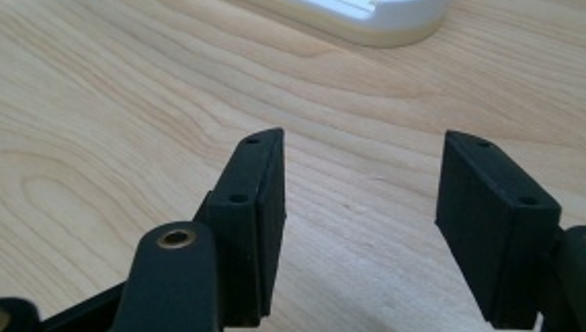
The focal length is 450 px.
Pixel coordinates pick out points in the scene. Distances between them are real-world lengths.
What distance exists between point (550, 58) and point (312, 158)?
0.416 ft

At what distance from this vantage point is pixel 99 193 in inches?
6.73

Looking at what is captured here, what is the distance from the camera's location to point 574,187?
0.157m

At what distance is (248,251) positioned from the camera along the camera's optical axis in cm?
7.8

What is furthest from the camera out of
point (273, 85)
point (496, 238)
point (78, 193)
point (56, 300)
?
point (273, 85)

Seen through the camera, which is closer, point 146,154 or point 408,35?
point 146,154

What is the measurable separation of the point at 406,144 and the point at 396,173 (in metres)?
0.015

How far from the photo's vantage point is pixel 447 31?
0.217 meters

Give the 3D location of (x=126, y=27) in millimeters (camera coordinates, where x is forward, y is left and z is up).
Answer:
(234, 86, 72)

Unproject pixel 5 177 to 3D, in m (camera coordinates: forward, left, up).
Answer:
(0.179, 0.110, -0.004)

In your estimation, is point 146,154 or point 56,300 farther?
point 146,154

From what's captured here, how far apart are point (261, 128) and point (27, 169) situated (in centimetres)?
9.2

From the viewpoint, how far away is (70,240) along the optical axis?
160 millimetres

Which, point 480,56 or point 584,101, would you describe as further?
point 480,56

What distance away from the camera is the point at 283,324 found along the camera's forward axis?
0.448 feet

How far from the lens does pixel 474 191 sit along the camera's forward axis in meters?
0.081

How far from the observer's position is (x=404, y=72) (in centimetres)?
20.0

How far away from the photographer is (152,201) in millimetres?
167

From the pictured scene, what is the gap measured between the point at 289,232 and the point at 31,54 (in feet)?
0.540

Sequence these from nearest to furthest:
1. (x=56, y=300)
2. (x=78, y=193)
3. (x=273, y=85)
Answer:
1. (x=56, y=300)
2. (x=78, y=193)
3. (x=273, y=85)

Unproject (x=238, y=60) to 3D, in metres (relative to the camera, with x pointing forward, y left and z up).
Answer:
(0.213, 0.025, 0.050)

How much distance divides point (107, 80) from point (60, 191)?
0.061m

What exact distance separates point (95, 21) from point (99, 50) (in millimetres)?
26
